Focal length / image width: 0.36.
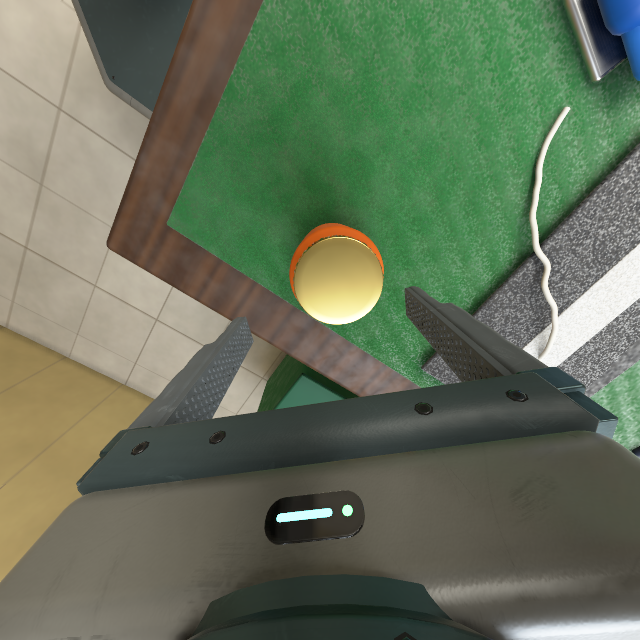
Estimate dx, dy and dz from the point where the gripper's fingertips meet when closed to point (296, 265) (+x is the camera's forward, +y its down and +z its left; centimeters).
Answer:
(4.9, -5.2, 2.9)

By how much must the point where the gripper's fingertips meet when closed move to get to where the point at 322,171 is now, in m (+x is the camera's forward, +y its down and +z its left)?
(0.173, -0.220, 0.001)

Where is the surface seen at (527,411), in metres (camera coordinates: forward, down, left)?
(0.061, 0.022, -0.050)

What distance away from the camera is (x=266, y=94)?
34.7 centimetres

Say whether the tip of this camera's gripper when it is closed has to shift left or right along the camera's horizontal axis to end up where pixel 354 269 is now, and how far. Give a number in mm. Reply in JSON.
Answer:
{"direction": "right", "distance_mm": 30}

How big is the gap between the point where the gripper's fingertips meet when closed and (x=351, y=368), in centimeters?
33.5

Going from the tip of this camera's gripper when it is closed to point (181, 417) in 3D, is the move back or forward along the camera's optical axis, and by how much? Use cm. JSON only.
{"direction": "back", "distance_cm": 9.7}

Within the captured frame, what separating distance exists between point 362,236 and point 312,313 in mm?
99

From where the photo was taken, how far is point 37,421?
1.120m

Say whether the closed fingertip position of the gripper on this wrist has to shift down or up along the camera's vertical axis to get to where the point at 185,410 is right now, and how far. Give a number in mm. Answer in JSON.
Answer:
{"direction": "down", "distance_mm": 44}

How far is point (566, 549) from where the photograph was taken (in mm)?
38

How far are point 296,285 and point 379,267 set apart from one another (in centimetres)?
8.7

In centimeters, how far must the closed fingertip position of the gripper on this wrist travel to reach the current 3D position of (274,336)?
30.2

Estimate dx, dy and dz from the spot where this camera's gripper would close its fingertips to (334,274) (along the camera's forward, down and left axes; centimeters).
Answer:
(5.1, -4.3, -1.0)

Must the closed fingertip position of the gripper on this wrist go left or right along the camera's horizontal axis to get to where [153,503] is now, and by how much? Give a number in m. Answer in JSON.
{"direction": "left", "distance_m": 0.042}

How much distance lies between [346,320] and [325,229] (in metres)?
0.101

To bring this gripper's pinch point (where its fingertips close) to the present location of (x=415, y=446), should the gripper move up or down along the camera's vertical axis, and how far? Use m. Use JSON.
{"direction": "down", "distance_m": 0.033}

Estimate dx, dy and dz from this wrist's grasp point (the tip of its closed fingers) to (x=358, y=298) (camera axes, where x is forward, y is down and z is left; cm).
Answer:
(6.0, -1.9, -3.6)

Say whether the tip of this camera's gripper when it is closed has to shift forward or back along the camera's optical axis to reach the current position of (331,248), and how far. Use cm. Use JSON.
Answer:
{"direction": "forward", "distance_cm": 4.1}

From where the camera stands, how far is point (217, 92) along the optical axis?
35.1cm
